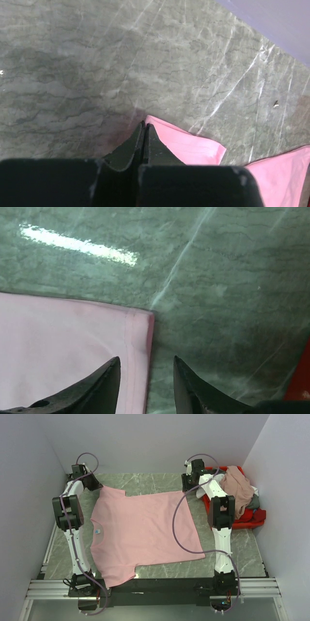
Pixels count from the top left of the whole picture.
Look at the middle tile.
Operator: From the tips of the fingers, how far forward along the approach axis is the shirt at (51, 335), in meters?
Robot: Close to 0.037 meters.
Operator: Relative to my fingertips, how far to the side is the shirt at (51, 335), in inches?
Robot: Approximately 3.1 inches to the left.
